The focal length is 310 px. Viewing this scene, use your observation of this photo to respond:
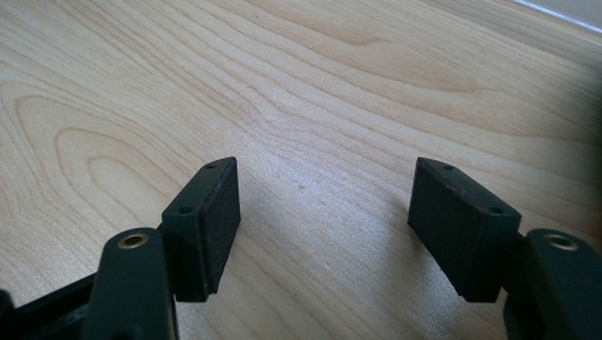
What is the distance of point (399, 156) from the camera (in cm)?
11.9

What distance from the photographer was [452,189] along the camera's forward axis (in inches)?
2.94

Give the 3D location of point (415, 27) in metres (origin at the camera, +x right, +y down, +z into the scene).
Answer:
(0.058, -0.072, 0.156)

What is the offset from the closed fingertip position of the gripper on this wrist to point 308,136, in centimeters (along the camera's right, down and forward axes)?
(-0.6, -2.0, 1.1)

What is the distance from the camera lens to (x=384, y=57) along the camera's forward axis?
0.145 metres

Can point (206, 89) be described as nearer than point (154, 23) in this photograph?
Yes

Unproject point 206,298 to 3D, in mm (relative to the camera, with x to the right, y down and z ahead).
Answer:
(-21, 28, 68)

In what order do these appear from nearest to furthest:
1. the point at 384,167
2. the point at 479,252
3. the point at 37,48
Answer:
the point at 479,252 → the point at 384,167 → the point at 37,48

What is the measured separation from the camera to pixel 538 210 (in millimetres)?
109

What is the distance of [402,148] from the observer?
12.1 cm

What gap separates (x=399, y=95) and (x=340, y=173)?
48 mm

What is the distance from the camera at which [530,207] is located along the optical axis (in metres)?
0.109

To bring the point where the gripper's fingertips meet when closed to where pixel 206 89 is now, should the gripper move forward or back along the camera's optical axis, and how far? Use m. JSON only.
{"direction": "forward", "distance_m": 0.024}

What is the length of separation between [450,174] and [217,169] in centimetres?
6.2

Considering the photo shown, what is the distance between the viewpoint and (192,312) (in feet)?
0.303

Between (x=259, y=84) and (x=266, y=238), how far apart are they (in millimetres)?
70

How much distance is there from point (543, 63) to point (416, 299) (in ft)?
0.423

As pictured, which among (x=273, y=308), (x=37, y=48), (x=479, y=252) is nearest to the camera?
(x=479, y=252)

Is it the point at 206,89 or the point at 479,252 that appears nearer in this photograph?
the point at 479,252

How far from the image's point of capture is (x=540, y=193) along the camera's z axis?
0.367 ft

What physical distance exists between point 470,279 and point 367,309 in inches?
1.37

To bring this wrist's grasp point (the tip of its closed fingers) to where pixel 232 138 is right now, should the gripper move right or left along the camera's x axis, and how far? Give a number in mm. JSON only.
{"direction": "left", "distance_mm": 36}

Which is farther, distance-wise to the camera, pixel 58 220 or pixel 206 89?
pixel 206 89

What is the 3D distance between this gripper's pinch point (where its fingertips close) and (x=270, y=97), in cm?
4.9

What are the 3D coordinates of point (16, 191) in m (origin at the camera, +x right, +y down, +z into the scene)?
(-0.104, 0.008, 0.112)

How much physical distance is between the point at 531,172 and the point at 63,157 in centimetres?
18.0

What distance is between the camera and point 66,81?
5.45 inches
